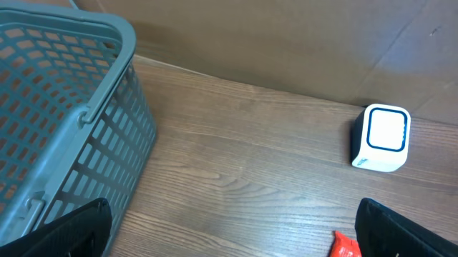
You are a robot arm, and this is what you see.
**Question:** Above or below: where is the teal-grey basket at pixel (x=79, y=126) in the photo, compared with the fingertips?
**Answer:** above

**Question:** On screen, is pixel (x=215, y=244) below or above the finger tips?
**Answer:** below

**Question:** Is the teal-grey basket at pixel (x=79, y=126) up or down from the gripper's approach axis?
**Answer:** down

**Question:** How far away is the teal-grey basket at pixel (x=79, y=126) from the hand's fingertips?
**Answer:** 10.2 inches

